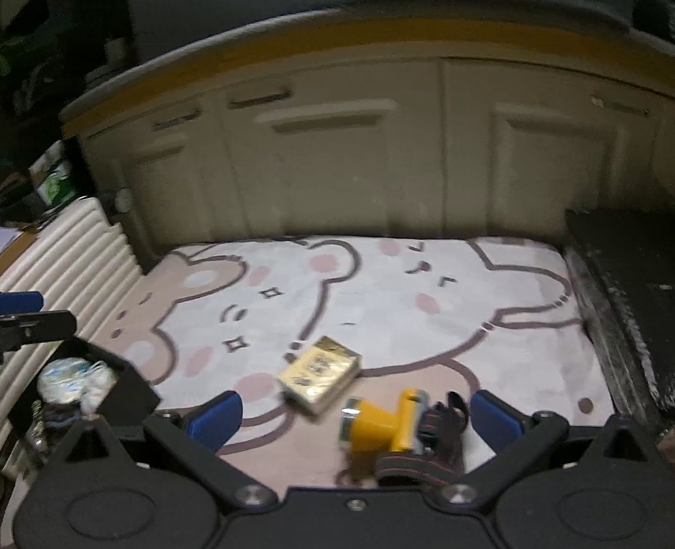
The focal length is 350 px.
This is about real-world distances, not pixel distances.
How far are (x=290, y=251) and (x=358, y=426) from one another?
371 millimetres

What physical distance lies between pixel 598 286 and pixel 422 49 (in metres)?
0.368

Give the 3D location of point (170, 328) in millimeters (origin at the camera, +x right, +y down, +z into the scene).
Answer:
(-250, 75, 478)

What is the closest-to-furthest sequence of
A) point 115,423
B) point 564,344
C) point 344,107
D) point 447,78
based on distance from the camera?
point 115,423
point 564,344
point 447,78
point 344,107

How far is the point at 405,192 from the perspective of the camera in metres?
0.534

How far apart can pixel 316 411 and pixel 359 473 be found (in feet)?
0.252

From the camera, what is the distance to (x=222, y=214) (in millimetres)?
640

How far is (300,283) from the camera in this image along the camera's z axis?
50.7 cm

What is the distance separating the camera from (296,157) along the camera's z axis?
0.540 metres

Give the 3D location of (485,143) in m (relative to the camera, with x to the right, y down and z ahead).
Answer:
(0.210, -0.194, 0.451)

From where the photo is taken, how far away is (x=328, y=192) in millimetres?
566

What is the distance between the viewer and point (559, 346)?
0.343 m

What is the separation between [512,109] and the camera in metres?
0.408

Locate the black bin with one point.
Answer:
[111,384]

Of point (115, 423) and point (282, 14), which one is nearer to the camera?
point (115, 423)

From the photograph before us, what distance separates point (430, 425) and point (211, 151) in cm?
54.3

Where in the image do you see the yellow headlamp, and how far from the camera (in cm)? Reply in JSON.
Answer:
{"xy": [381, 426], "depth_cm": 26.0}

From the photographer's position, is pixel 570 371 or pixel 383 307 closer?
pixel 570 371

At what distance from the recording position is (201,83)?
0.468 metres
